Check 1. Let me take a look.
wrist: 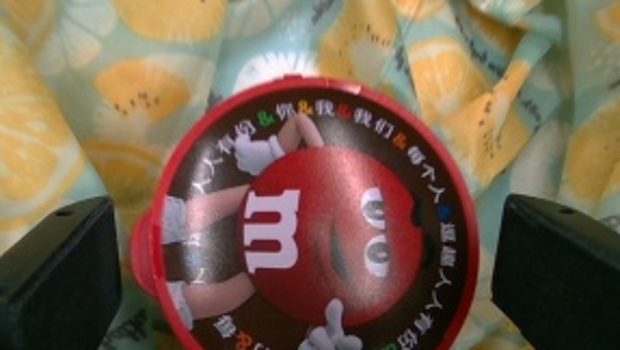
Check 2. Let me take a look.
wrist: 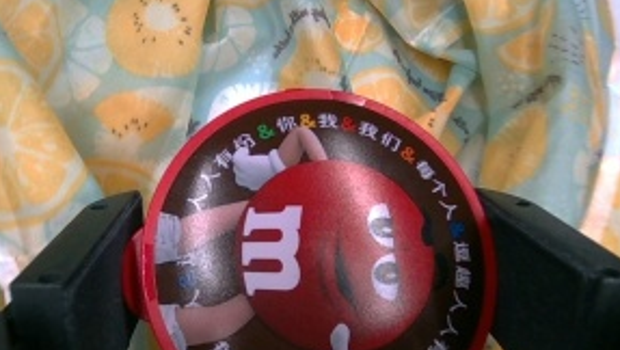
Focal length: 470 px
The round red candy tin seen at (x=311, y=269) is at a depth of 9 centimetres.
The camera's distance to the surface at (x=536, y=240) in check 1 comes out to 9 centimetres.
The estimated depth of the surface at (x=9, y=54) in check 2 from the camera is 14 centimetres.
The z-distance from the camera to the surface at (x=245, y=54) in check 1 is 16 centimetres.
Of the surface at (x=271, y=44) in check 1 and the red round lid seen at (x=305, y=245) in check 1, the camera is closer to the red round lid seen at (x=305, y=245) in check 1.
